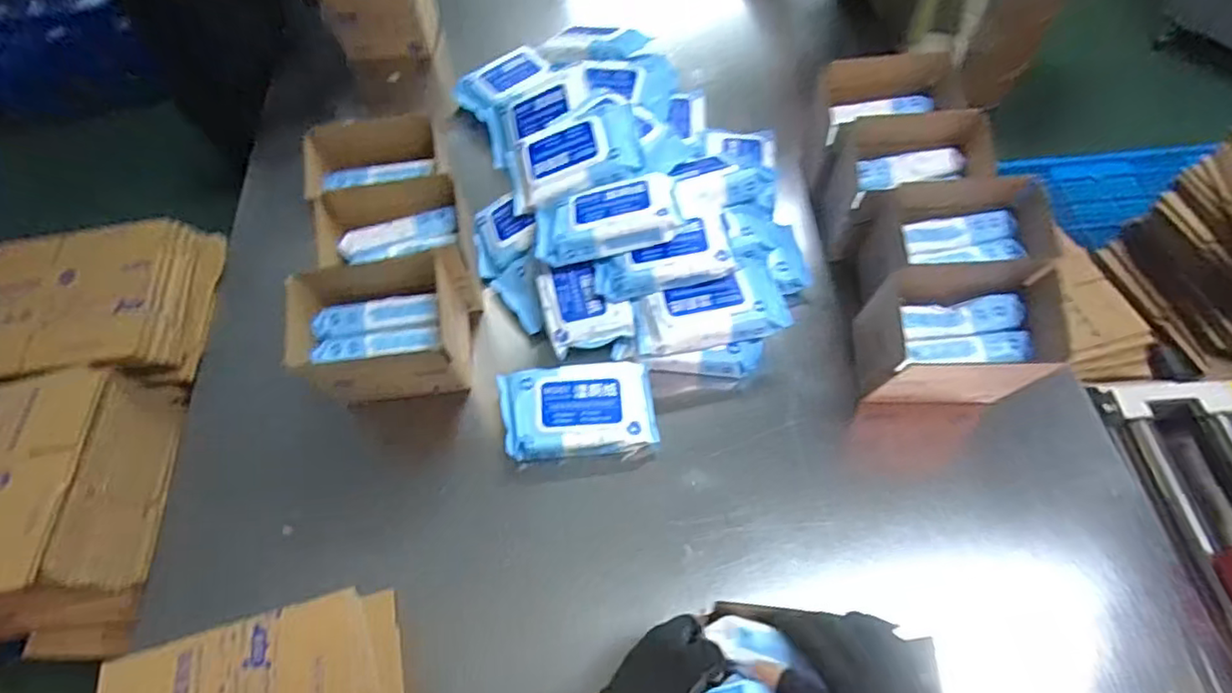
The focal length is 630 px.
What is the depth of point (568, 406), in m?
0.743
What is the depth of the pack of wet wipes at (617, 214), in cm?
78.8
